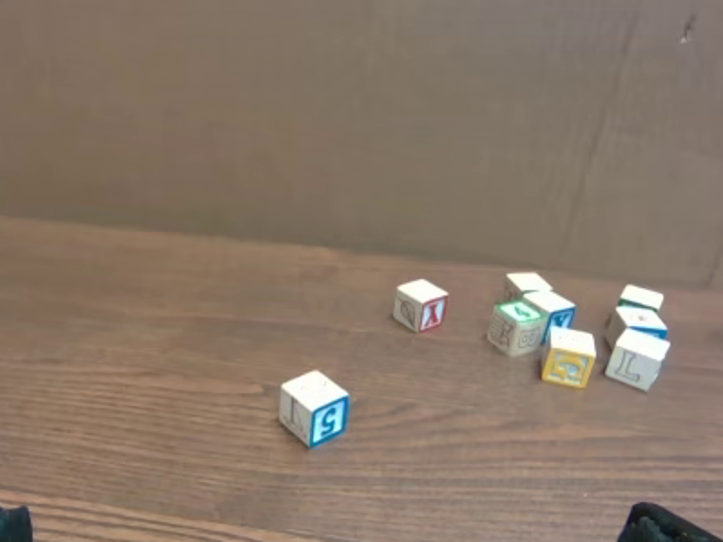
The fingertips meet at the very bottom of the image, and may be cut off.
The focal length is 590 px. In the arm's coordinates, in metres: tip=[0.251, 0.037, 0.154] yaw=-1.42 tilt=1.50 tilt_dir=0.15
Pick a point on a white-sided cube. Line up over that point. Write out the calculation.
White-sided cube: pixel (312, 399)
Spot straight below the gripper: below the image
Offset right in the image: about 0.015 m
Offset up in the image: about 0.214 m
Image right, in the arm's axes = (cos(yaw), sin(yaw)) = (cos(-1.42), sin(-1.42)) = (0.150, -0.989)
Image up, in the arm's axes = (-sin(yaw), cos(yaw)) = (0.989, 0.150)
Move = offset right * image right + offset up * image up = 0.015 * (0.150, -0.989) + 0.214 * (0.989, 0.150) = (0.214, 0.017) m
New position = tip + move = (0.251, 0.037) + (0.214, 0.017) = (0.465, 0.054) m
Length of the move = sqrt(0.214^2 + 0.017^2) = 0.215 m
Lined up to begin with (within 0.02 m)? 0.215 >= 0.02, so no
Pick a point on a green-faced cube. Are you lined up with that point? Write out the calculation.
Green-faced cube: pixel (519, 319)
Spot straight below the gripper: below the image
Offset right in the image: about 0.172 m
Offset up in the image: about 0.321 m
Image right, in the arm's axes = (cos(yaw), sin(yaw)) = (cos(-1.42), sin(-1.42)) = (0.150, -0.989)
Image up, in the arm's axes = (-sin(yaw), cos(yaw)) = (0.989, 0.150)
Move = offset right * image right + offset up * image up = 0.172 * (0.150, -0.989) + 0.321 * (0.989, 0.150) = (0.343, -0.122) m
New position = tip + move = (0.251, 0.037) + (0.343, -0.122) = (0.594, -0.085) m
Length of the move = sqrt(0.343^2 + (-0.122)^2) = 0.364 m
Lined up (within 0.02 m)? 0.364 >= 0.02, so no
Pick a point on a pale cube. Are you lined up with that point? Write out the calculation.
Pale cube: pixel (421, 300)
Spot straight below the gripper: below the image
Offset right in the image: about 0.103 m
Offset up in the image: about 0.350 m
Image right, in the arm's axes = (cos(yaw), sin(yaw)) = (cos(-1.42), sin(-1.42)) = (0.150, -0.989)
Image up, in the arm's axes = (-sin(yaw), cos(yaw)) = (0.989, 0.150)
Move = offset right * image right + offset up * image up = 0.103 * (0.150, -0.989) + 0.350 * (0.989, 0.150) = (0.362, -0.049) m
New position = tip + move = (0.251, 0.037) + (0.362, -0.049) = (0.613, -0.012) m
Length of the move = sqrt(0.362^2 + (-0.049)^2) = 0.365 m
Lined up (within 0.02 m)? 0.365 >= 0.02, so no
